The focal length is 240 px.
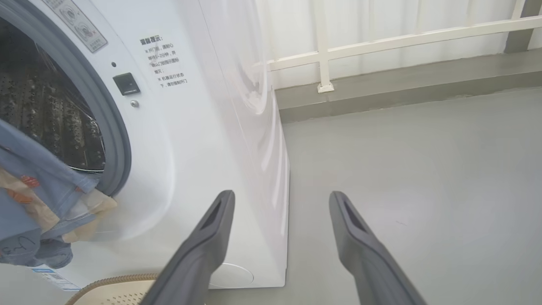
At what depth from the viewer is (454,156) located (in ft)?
2.368

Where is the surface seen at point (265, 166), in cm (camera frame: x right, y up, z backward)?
(-1.2, -2.6, -44.7)

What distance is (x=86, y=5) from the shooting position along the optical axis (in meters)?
0.233

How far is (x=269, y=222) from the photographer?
0.416 metres

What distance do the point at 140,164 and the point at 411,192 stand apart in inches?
25.71

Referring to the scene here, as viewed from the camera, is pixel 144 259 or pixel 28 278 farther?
pixel 28 278

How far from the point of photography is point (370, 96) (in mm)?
1055

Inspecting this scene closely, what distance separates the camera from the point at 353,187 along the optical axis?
709 mm

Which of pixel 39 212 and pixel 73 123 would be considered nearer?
pixel 39 212

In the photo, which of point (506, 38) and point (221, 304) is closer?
point (221, 304)

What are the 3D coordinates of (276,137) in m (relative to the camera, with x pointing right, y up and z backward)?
(0.011, 0.036, -0.605)

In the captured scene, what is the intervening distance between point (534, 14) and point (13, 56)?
1719 mm

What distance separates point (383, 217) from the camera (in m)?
0.599

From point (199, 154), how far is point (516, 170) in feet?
2.719

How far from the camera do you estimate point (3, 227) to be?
241mm

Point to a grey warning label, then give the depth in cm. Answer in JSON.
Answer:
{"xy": [67, 14], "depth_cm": 24.0}

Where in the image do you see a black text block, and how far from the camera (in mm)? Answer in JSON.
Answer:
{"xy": [164, 61], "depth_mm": 240}

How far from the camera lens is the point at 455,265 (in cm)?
46.0

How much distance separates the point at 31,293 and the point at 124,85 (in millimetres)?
796
